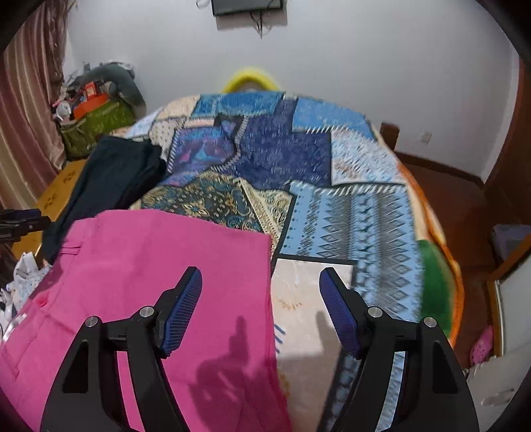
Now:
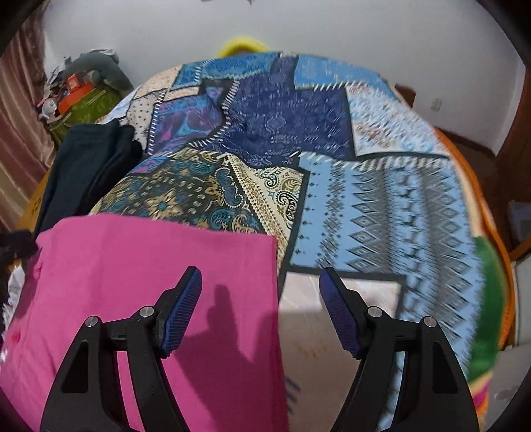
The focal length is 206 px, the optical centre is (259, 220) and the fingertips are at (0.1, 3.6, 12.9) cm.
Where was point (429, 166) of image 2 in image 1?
[386, 192]
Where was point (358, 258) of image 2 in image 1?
[325, 250]
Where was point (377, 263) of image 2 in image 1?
[338, 253]
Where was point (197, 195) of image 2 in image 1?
[219, 205]
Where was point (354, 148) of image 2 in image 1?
[331, 179]
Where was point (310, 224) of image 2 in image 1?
[294, 229]
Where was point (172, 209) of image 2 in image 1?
[202, 212]
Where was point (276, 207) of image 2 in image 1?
[272, 217]
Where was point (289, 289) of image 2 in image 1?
[278, 269]
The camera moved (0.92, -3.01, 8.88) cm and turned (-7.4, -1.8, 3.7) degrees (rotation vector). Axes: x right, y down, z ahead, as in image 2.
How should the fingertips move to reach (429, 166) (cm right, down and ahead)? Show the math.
Match in image 1: (386, 192)
Lens distortion: too large to triangulate
Depth: about 15.7 cm
Right of the camera: about 18.2 cm
Down from the camera: about -5.7 cm
From the fingertips = (right, down, depth) - fingertips = (18.2, -5.7, 15.7) - (0.1, 3.6, 12.9) = (18.1, -9.3, 2.8) cm
Between the fingers? no
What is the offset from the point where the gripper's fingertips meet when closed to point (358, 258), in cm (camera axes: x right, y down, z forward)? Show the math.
Match in image 1: (325, 250)
Lens distortion: small
With the camera's turn undone = (325, 250) rotated by (7.4, 1.8, -3.7) degrees = (333, 219)
Parallax in y = 219 - 258 = -39 px
Pixels from centre = 219 - 220 = -1 px
Depth = (focal length * move down - pixels from centre * move ahead) / parallax = (206 * (-3.01) - (-1) * 8.88) / (-39) = (-620.06 - (-8.88)) / (-39) = -611.18 / (-39) = 15.7 cm
Right of the camera: about 8.4 cm
Down from the camera: about 3.2 cm
From the fingertips = (right, down, depth) - fingertips = (8.4, 3.2, 15.7) - (0.1, 3.6, 12.9) = (8.3, -0.4, 2.8) cm
Between the fingers? no
